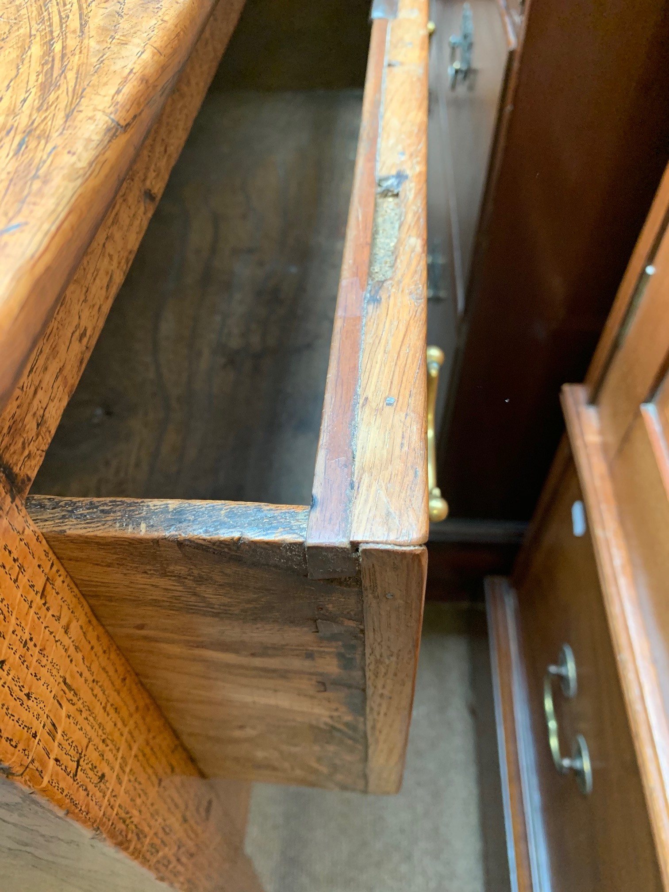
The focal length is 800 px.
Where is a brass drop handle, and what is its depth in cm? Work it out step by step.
Position in the image: (432, 384)
Endpoints: (431, 347), (434, 520)
Span in the image = √((434 - 431)² + (520 - 347)²) = 173 px
Physical span ≈ 9.0 cm
Distance from the camera = focal length · physical span / span in the image = 800 · 9.0 / 173 = 41.6 cm
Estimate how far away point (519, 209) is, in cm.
48.8
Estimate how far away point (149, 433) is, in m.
0.542
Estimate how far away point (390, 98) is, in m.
0.380
